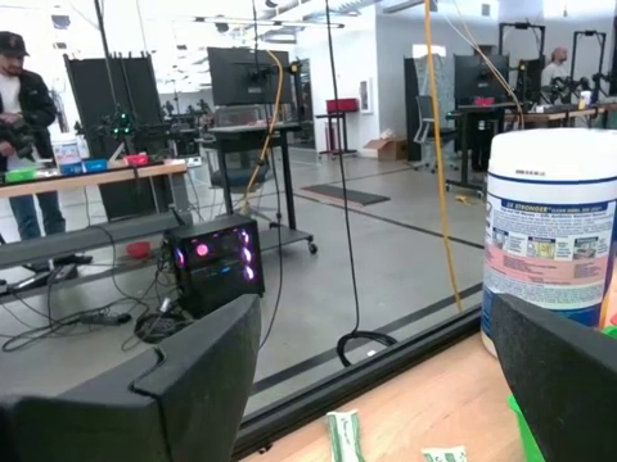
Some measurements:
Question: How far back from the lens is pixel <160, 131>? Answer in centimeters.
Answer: Around 215.5 cm.

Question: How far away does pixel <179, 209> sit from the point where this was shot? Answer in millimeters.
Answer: Approximately 1964 mm.

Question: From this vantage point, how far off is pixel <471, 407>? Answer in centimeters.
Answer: 32.8 cm, roughly.

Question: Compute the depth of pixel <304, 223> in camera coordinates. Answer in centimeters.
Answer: Depth: 326.6 cm.

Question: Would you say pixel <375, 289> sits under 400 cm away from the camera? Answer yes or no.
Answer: yes

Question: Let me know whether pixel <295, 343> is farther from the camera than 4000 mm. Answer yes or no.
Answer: no

